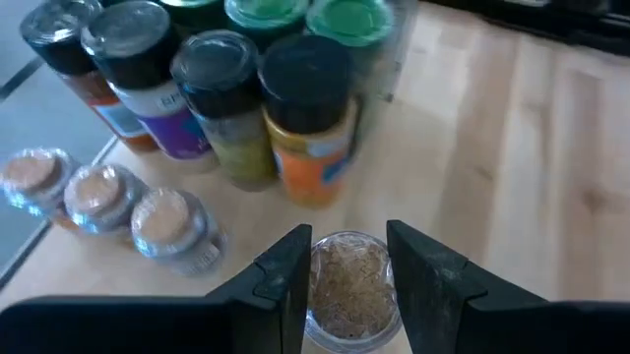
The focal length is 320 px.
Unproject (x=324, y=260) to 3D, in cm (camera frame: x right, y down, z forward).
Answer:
(0.2, 2.6, 10.3)

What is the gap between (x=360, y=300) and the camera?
9.7cm

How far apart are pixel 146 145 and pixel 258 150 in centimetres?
10.7

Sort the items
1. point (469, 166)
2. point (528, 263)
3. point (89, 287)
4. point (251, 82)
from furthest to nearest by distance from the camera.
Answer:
1. point (469, 166)
2. point (528, 263)
3. point (89, 287)
4. point (251, 82)

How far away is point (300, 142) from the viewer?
152mm

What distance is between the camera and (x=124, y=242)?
21.7cm

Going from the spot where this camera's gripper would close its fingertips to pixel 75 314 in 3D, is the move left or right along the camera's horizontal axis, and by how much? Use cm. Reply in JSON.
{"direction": "left", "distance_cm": 3.6}

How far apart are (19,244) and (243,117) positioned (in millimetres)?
212

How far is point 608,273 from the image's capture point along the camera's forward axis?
0.25 meters

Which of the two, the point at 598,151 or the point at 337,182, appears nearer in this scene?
the point at 337,182

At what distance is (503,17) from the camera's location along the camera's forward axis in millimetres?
379

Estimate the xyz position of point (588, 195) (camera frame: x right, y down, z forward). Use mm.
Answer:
(239, 14, 278)

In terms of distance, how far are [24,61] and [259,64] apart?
6.445ft

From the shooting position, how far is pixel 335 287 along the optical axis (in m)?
0.10

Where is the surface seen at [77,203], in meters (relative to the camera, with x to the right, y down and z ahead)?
(-0.128, 0.013, 0.169)

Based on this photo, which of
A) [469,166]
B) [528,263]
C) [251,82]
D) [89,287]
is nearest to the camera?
[251,82]

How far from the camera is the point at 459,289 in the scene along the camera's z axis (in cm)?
6.1

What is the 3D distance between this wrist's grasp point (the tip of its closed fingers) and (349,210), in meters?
0.17

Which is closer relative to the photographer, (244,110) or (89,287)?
(244,110)

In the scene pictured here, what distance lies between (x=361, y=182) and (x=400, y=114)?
88 mm

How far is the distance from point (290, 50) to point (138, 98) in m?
0.09

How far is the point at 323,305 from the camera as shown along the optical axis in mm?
98

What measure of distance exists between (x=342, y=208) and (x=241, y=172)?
74 millimetres

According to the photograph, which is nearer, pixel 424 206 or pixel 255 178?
pixel 255 178

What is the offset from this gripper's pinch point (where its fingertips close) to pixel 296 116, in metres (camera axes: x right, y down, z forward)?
(-0.019, -0.047, 0.030)

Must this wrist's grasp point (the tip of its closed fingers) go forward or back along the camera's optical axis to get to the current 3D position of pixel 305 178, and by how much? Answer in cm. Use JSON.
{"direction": "forward", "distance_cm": 7.6}

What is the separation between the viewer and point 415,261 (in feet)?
0.26
